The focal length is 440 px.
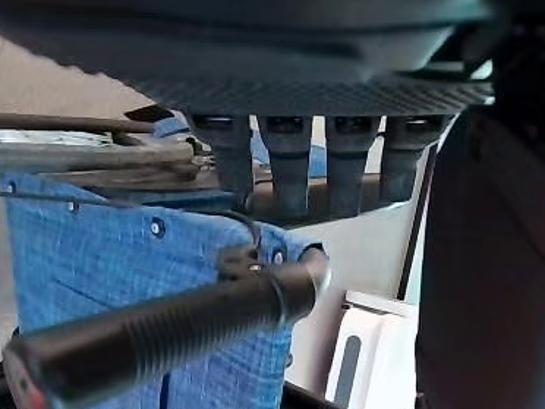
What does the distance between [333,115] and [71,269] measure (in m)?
0.384

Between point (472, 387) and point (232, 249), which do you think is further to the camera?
point (232, 249)

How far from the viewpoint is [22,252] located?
469 millimetres

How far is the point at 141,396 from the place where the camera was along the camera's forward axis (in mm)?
342

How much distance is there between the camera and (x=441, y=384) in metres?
0.079

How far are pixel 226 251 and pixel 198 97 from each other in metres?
0.133

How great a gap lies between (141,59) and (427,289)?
65 millimetres

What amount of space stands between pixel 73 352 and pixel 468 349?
11.0cm

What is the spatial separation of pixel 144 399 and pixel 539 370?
34.3cm

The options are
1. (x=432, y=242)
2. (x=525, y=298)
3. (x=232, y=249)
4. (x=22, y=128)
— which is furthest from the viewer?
(x=22, y=128)

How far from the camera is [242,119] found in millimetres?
102

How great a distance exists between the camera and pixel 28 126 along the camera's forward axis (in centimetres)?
42.7

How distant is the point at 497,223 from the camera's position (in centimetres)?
6.2

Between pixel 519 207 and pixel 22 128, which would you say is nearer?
pixel 519 207

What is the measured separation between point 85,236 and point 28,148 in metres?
0.083

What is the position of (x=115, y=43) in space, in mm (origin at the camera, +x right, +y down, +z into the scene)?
(-19, -20, 61)

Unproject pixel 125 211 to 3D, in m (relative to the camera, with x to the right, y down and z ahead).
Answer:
(-0.111, 0.007, 0.354)

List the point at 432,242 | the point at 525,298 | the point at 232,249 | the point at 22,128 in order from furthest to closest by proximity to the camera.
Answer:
the point at 22,128 > the point at 232,249 > the point at 432,242 > the point at 525,298

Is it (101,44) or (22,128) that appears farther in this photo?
(22,128)

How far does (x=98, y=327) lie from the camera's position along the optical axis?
14.0cm

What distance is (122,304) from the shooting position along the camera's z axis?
359 mm

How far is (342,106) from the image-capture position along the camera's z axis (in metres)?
0.077

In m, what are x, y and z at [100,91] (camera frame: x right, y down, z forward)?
(-0.306, -0.198, 0.869)
